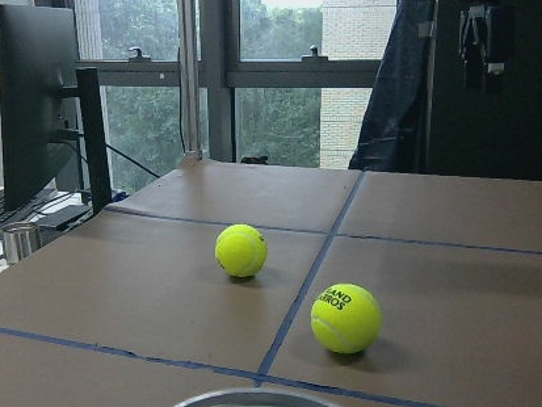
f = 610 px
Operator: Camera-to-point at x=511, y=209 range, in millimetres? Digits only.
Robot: 1064
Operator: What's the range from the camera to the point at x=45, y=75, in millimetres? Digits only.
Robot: 1067
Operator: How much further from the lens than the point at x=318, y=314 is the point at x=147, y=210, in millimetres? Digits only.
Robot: 461
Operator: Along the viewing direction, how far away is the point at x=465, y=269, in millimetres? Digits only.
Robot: 814
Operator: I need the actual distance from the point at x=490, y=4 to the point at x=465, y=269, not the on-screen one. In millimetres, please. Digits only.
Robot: 330
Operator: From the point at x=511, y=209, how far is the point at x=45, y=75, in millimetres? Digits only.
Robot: 843
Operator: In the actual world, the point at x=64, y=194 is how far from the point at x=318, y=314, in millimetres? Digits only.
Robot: 1020
